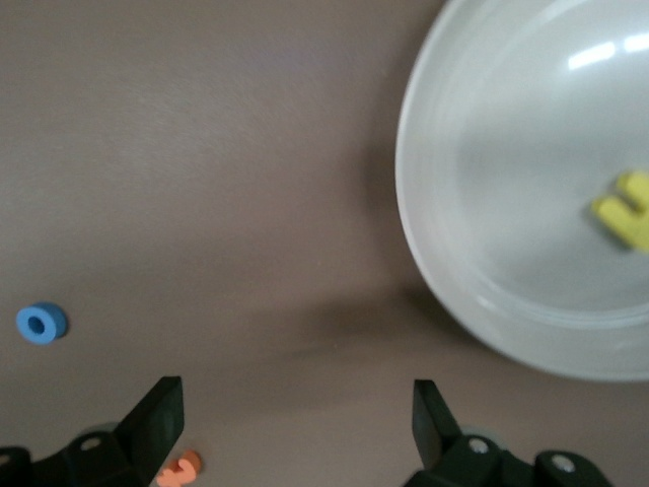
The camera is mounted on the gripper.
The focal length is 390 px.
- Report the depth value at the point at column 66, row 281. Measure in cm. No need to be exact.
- About 23 cm
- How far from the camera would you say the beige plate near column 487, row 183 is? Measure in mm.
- About 180 mm
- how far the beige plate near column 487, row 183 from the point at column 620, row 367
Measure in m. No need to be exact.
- About 0.11 m
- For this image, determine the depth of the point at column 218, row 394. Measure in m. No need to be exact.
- About 0.24 m
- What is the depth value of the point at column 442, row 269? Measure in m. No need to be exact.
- About 0.18 m
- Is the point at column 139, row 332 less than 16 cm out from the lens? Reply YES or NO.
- NO
